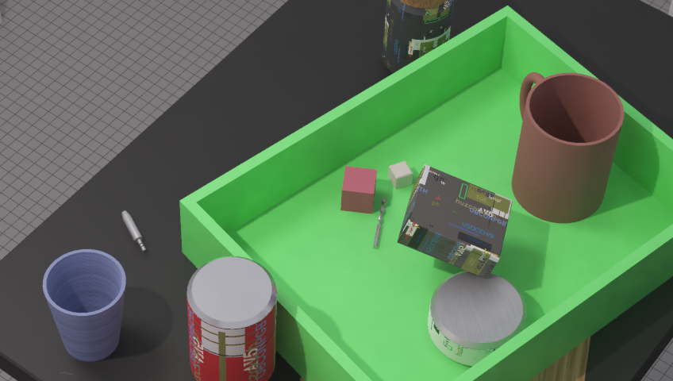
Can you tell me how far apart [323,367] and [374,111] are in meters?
0.290

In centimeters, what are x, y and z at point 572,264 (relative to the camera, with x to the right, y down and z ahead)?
(21.7, 6.8, 157.4)

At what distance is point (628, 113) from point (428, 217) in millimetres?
237

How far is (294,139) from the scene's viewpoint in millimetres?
1562

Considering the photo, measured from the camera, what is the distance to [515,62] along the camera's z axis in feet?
5.585

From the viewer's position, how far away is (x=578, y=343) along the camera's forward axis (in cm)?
151.8

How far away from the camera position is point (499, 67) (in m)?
1.729

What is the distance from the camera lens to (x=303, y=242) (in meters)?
1.578

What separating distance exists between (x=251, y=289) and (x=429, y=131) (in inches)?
13.24

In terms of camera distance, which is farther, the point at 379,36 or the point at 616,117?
the point at 379,36

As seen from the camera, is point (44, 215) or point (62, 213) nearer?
point (62, 213)

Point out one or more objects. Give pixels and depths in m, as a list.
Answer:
- can [474, 316]: 1.490 m

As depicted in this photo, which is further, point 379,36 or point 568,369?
point 379,36

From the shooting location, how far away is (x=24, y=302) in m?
1.526

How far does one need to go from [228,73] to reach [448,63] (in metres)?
0.224

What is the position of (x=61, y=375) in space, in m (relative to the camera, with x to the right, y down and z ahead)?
(-0.237, 0.159, 1.480)

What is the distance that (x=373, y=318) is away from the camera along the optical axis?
152.7 cm

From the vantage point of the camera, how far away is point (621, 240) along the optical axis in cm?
159.4
